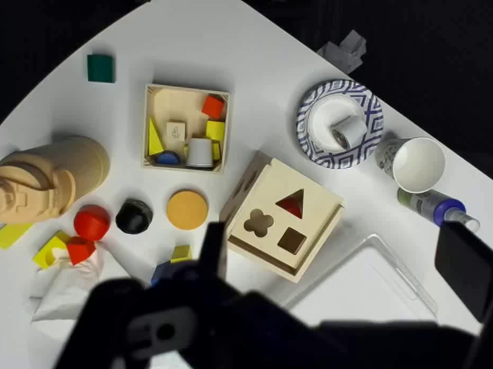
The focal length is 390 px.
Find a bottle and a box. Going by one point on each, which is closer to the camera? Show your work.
Bottle: at (84, 165), depth ≈ 55.6 cm
Box: at (366, 286), depth ≈ 64.8 cm
Compare the depths: 55.6 < 64.8
Closer to the camera: bottle
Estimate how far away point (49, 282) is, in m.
0.71
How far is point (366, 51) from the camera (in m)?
1.47
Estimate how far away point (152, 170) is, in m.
0.69
